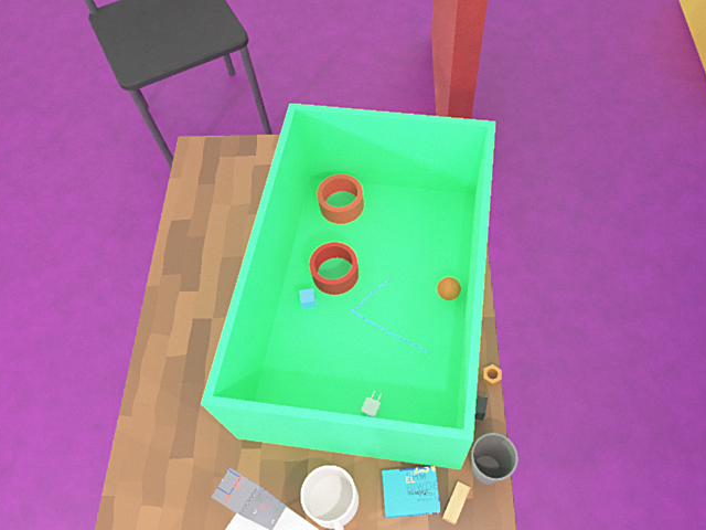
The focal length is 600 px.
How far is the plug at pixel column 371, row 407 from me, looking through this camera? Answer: 1.06 m
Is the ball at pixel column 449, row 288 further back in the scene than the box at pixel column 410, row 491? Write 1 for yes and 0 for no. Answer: 1
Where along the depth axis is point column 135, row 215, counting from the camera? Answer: 2.23 m
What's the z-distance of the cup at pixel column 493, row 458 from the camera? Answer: 1.03 m
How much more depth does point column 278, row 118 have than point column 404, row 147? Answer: 1.20 m
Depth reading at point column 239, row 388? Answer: 1.02 m
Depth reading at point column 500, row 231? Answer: 2.08 m
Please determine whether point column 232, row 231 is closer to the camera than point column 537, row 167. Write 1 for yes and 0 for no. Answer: 1
